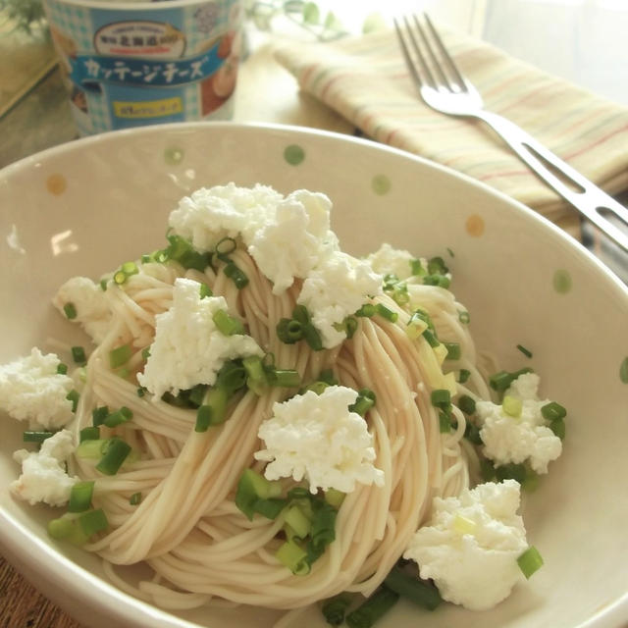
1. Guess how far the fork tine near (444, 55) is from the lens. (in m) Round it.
0.51m
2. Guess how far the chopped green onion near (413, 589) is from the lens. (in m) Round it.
0.30m
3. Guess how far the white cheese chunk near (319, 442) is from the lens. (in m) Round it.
0.29m
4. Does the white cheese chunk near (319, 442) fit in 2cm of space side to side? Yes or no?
No
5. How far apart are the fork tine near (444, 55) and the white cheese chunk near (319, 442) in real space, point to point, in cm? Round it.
28cm
